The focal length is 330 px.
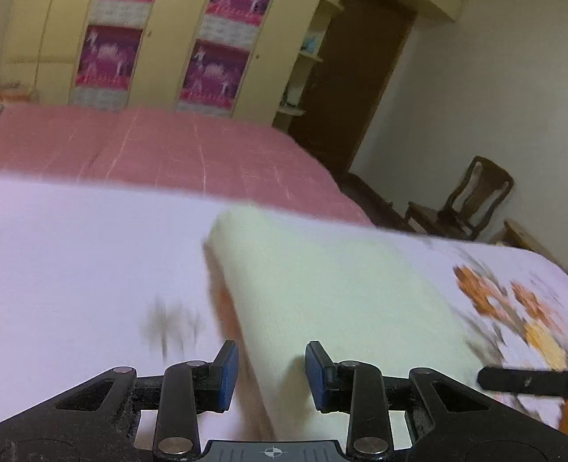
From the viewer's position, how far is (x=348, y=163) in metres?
3.585

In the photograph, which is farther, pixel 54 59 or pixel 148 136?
pixel 54 59

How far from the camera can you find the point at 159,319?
0.682 ft

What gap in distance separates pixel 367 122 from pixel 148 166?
2849 millimetres

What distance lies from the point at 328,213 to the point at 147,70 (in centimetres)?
167.7

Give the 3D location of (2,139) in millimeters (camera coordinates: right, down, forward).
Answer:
(-1123, -411, 943)

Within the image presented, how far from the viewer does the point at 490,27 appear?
2.010 metres

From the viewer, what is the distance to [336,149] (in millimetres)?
3414

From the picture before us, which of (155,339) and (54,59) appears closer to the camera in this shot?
(155,339)

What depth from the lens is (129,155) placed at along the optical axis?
1044 millimetres

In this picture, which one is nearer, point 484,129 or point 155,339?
point 155,339

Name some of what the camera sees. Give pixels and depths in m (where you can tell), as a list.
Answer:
- lilac floral bedsheet (51, 282): 0.194 m
- dark door (358, 77): 3.005 m
- wooden chair (469, 202): 2.276 m
- cream wardrobe bearing purple posters (207, 37): 1.957 m
- folded cream knit cloth (340, 291)
- pink bed (131, 149): 1.094 m

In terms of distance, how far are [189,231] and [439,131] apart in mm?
2879

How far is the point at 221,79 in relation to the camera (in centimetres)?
217.8

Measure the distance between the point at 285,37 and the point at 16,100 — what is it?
73.96 inches

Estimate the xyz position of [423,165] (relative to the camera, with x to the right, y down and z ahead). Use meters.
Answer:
(1.262, -0.611, 2.802)

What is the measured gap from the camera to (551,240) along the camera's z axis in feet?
5.507

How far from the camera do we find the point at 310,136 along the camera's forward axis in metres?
3.221
